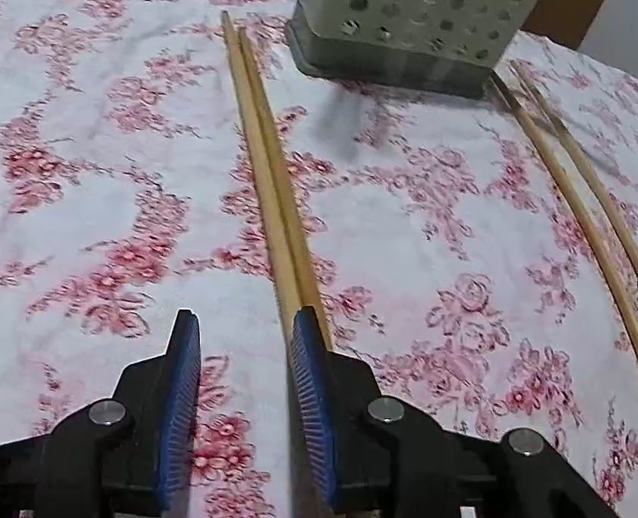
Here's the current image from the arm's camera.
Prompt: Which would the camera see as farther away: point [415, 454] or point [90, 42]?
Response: It would be point [90, 42].

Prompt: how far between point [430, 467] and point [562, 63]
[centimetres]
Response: Roughly 45.6 cm in a straight line.

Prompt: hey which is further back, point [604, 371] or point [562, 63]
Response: It's point [562, 63].

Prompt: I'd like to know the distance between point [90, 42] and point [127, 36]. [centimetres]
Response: It comes to 2.1 cm.

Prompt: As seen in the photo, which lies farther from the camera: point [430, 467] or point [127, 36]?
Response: My answer is point [127, 36].

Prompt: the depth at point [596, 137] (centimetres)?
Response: 31.8 cm, roughly.

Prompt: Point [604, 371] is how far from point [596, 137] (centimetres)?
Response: Best guess: 21.9 cm.

